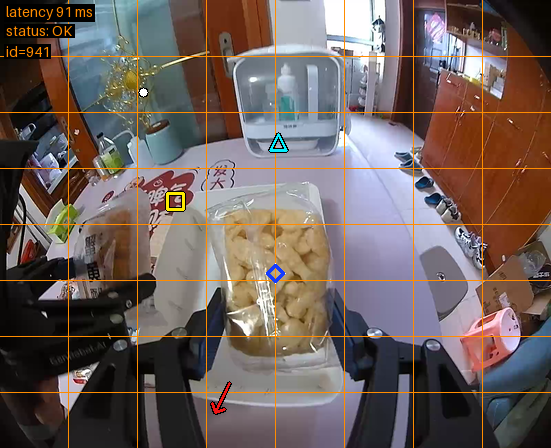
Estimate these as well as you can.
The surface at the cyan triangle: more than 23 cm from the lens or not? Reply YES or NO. YES
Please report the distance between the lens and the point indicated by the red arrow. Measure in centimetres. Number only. 20.5
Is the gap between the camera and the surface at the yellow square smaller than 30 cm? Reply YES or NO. NO
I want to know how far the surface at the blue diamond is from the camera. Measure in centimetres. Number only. 10.2
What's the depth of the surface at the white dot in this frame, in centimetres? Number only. 47.2
